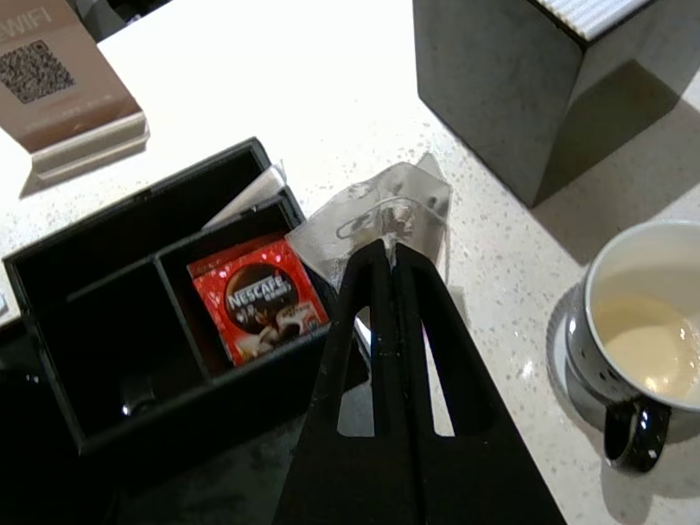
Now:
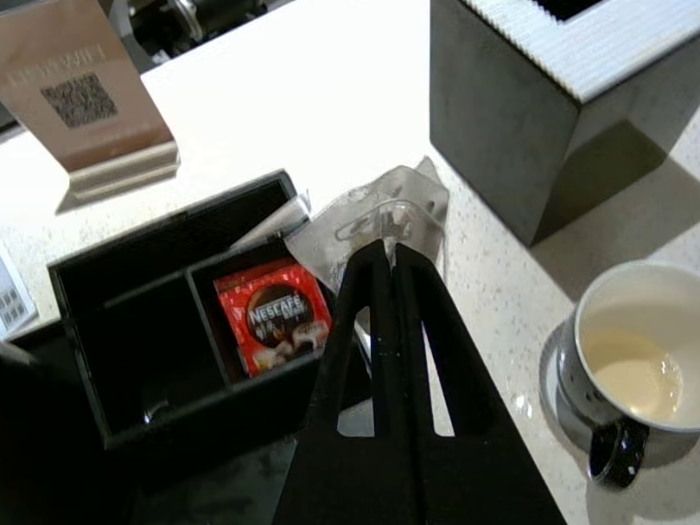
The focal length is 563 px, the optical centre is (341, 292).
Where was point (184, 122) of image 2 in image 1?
[150, 94]
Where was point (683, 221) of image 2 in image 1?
[698, 170]
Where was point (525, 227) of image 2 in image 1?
[525, 185]
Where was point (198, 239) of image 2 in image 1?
[166, 219]
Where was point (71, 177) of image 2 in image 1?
[32, 157]
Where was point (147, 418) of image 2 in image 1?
[126, 415]
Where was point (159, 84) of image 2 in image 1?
[121, 51]
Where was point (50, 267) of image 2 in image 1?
[5, 260]
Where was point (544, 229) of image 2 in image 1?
[546, 187]
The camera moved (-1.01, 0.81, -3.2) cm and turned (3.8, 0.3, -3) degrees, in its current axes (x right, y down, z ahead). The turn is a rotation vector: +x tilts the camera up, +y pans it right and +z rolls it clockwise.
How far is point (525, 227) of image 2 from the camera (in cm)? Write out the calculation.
Match in image 1: (525, 185)
Lens distortion: small
With the camera's turn undone = (525, 185) rotated by (-3.8, -0.3, 3) degrees = (524, 233)
Disparity in y = 233 − 227 = 6 px, too small to triangulate
Depth ≈ 40.6 cm
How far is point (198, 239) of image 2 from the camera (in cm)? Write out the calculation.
Match in image 1: (166, 219)
Lens distortion: small
With the camera's turn undone = (166, 219) rotated by (-3.8, -0.3, 3) degrees = (167, 248)
Disparity in x = 167 − 198 = -31 px
Pixels from centre = 167 − 341 = -174 px
Depth = (focal length × move right − pixels from centre × move ahead) ÷ disparity = (563 × (-1.01) − (-174) × (-3.2)) ÷ (-31) = (-568.63 − 556.8) ÷ (-31) = -1125.43 ÷ (-31) = 36.3 cm
